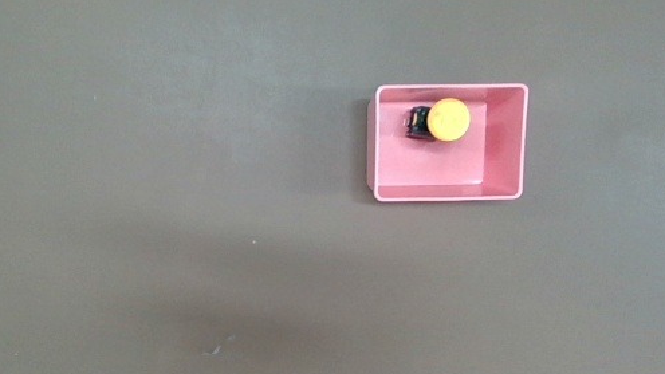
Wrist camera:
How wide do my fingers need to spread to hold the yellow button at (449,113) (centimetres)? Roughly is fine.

About 4 centimetres.

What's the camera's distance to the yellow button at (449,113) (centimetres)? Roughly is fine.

Looks like 48 centimetres.

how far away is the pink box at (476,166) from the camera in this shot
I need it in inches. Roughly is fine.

Close to 22 inches.

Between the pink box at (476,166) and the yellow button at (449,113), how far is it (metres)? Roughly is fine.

The distance is about 0.11 metres.

